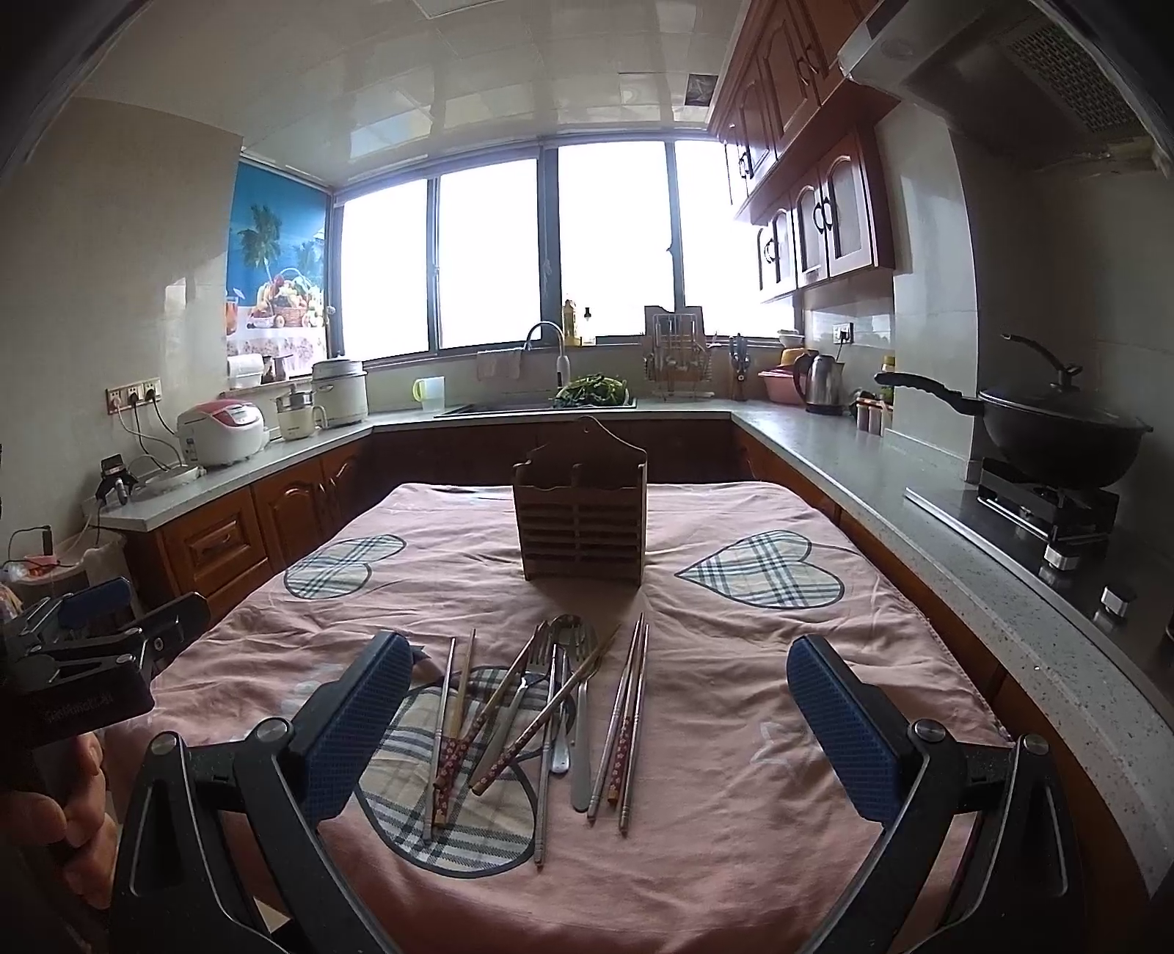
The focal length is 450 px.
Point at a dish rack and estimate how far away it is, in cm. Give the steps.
Pixel: (580, 492)
Opposite edges: (575, 576), (584, 416)
Size in the image = sqrt((584 - 575)**2 + (576 - 416)**2) = 160 px
Real size ~ 19.3 cm
Distance from the camera = focal length * real size / size in the image = 450 * 19.3 / 160 = 54.3 cm
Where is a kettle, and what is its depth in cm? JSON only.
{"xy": [817, 372], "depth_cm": 151.3}
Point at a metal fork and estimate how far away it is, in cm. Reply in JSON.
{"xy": [540, 654], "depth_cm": 39.5}
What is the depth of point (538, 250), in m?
2.130
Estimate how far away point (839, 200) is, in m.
0.973
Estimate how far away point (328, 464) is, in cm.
142.9
